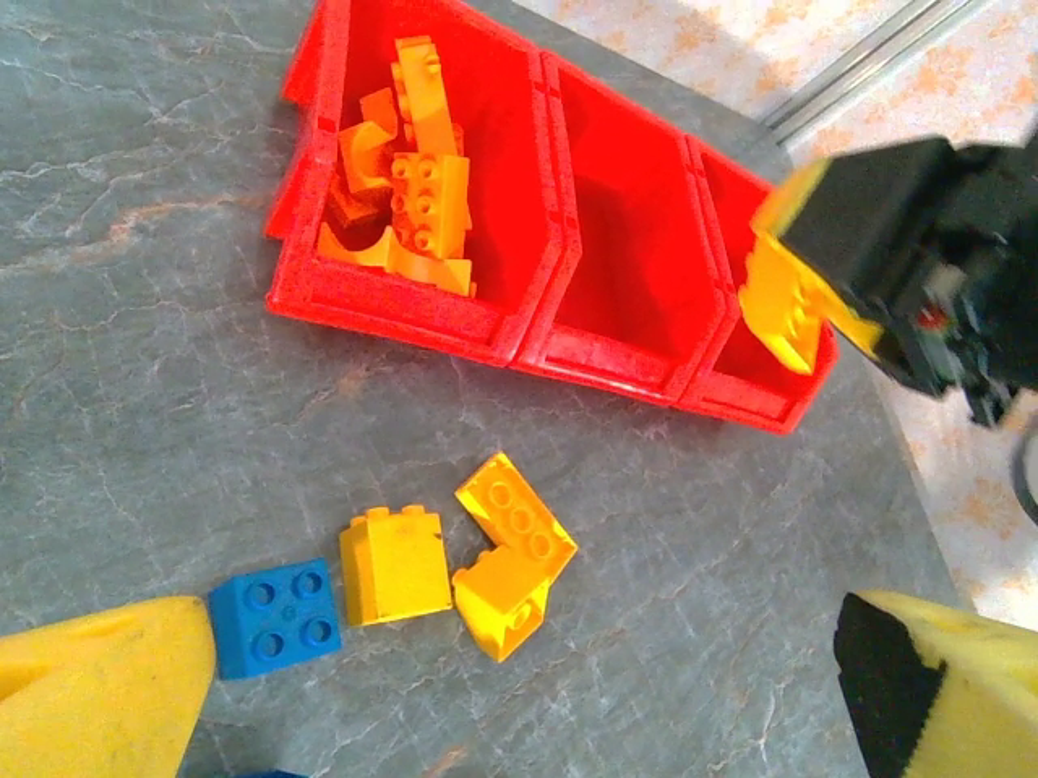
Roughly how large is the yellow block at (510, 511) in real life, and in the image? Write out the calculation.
Physical size ≈ 6.3 cm
Opposite edges: (478, 472), (560, 573)
Apparent size = √((560 - 478)² + (573 - 472)²) = 130 px
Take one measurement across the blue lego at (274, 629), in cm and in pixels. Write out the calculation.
Physical size ≈ 3.2 cm
Opposite edges: (262, 570), (283, 667)
Apparent size = √((283 - 262)² + (667 - 570)²) = 99 px
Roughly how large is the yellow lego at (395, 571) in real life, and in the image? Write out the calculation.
Physical size ≈ 4.0 cm
Opposite edges: (389, 513), (400, 618)
Apparent size = √((400 - 389)² + (618 - 513)²) = 106 px
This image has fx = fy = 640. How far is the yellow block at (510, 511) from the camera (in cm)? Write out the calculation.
Depth = focal length · physical size / apparent size = 640 · 6.3 / 130 = 31.0 cm
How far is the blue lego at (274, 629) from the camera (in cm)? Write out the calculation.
Depth = focal length · physical size / apparent size = 640 · 3.2 / 99 = 20.7 cm
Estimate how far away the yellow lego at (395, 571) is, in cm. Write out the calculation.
Depth = focal length · physical size / apparent size = 640 · 4.0 / 106 = 24.2 cm
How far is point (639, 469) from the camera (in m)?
0.392
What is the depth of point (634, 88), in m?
0.588
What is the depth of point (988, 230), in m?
0.181
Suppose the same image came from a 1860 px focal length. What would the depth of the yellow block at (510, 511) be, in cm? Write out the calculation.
Depth = focal length · physical size / apparent size = 1860 · 6.3 / 130 = 90.1 cm
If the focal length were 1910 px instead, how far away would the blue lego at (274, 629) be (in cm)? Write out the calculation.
Depth = focal length · physical size / apparent size = 1910 · 3.2 / 99 = 61.7 cm
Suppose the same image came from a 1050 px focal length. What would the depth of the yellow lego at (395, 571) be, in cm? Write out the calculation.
Depth = focal length · physical size / apparent size = 1050 · 4.0 / 106 = 39.6 cm
